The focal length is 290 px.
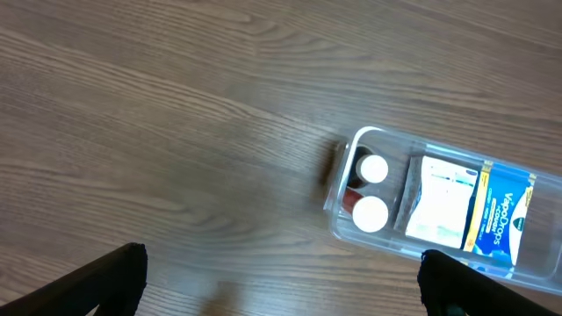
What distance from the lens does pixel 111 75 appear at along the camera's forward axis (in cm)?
39.0

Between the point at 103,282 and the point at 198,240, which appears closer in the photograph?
the point at 103,282

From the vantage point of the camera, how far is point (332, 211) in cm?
41.4

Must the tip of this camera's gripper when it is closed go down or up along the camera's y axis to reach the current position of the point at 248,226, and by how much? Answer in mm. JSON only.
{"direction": "down", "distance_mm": 62}

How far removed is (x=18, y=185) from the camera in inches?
15.12

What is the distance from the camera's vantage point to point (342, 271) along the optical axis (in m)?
0.416

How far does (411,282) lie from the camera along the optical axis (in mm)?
424

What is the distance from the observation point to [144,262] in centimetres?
9.6

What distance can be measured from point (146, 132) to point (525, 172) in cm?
56.8

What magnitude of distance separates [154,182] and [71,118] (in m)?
0.142

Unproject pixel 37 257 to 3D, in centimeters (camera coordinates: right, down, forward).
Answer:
(-33.7, 13.5, 38.7)

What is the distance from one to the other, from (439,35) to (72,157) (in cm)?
55.4

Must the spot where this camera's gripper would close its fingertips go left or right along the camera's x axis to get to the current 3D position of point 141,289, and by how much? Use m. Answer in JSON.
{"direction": "left", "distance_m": 0.046}

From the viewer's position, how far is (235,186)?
1.324 ft

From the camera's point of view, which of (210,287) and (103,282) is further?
(210,287)

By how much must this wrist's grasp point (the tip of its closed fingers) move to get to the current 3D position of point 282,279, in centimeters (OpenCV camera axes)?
(0.0, 14.0, 31.5)

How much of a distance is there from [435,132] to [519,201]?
14.1 cm

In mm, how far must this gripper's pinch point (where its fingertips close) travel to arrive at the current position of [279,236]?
323

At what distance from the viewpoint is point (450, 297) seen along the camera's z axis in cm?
7.9

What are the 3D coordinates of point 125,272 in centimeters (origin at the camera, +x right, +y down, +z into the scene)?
(-4.6, 3.3, 8.3)

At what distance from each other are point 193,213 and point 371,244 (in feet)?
0.854

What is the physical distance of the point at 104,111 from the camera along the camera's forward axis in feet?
1.279

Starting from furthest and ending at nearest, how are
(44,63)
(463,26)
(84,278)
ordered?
(463,26) → (44,63) → (84,278)

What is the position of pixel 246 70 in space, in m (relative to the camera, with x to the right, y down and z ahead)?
(-0.052, -0.125, 0.402)

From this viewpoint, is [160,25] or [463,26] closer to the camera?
[160,25]

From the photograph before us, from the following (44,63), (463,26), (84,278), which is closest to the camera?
(84,278)

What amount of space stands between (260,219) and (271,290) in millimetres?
106
